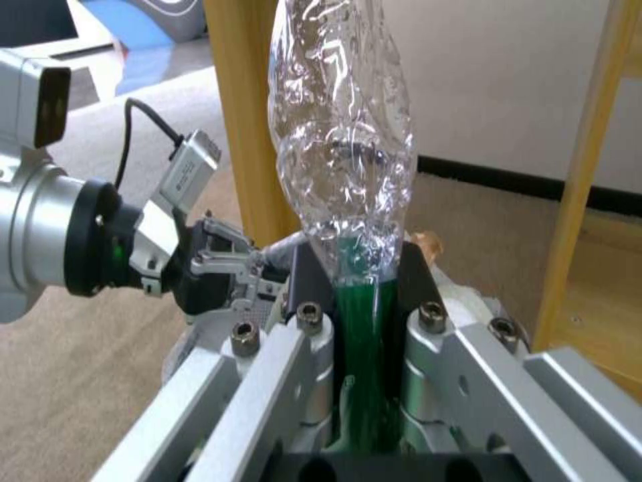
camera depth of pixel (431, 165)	117.9cm
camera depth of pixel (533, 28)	87.8cm
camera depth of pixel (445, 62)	104.0cm
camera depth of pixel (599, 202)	92.1cm
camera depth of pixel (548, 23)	85.6cm
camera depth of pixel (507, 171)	104.7cm
